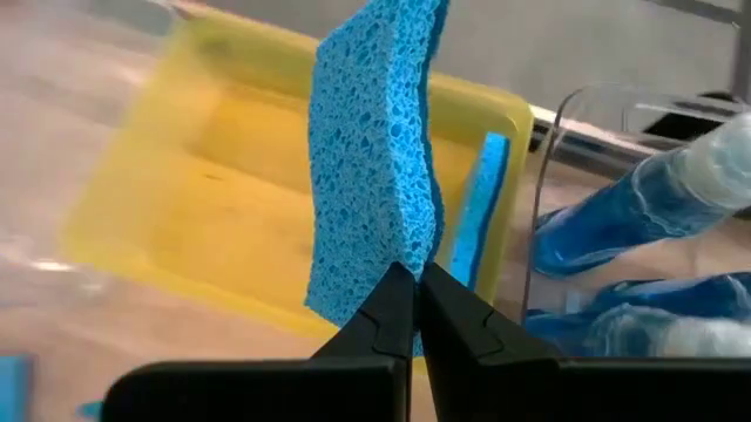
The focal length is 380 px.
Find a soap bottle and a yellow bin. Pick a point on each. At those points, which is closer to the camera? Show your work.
Soap bottle: at (684, 189), depth ~ 15.0 cm
Yellow bin: at (191, 222), depth ~ 29.0 cm
Comparison: 15.0 < 29.0
Answer: soap bottle
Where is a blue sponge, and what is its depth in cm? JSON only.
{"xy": [377, 194], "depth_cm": 11.1}
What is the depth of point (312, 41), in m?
0.269
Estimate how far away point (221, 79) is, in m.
0.307
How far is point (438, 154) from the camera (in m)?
0.305
